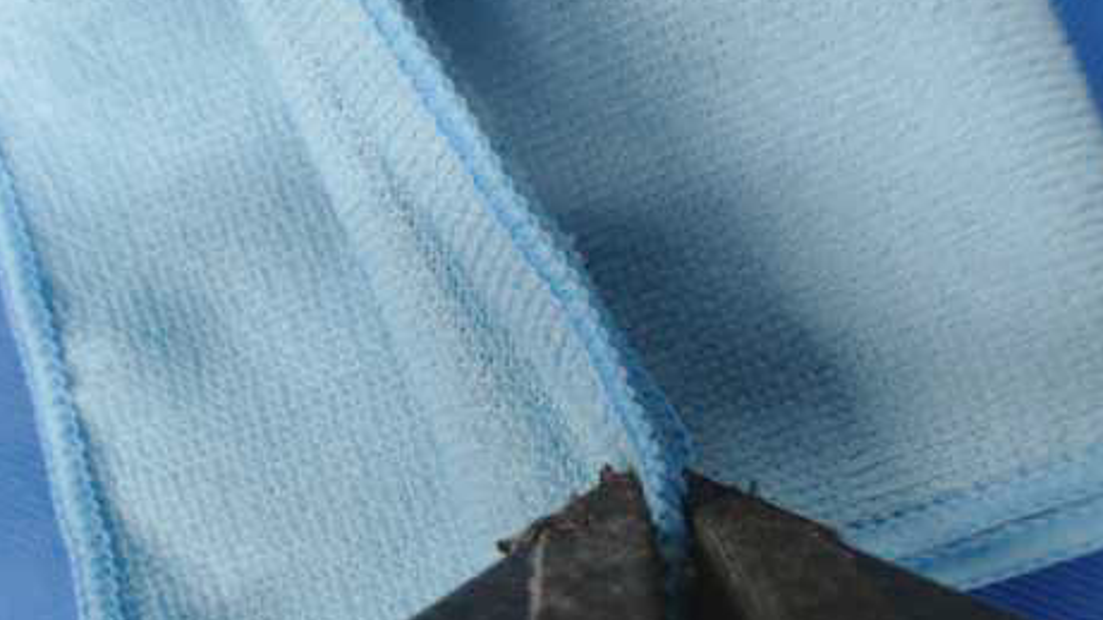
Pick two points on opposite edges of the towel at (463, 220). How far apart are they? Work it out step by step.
True size ≈ 13.3 cm
Opposite edges: (17, 339), (1071, 59)
Apparent size = √((1071 − 17)² + (339 − 59)²) = 1091 px
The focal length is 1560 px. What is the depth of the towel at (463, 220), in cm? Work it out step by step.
Depth = focal length × true size ÷ apparent size = 1560 × 13.3 ÷ 1091 = 19.0 cm
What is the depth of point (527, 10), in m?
0.19
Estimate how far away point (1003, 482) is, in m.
0.18
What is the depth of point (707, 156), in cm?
19.0
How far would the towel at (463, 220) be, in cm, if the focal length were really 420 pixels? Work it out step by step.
Depth = focal length × true size ÷ apparent size = 420 × 13.3 ÷ 1091 = 5.1 cm
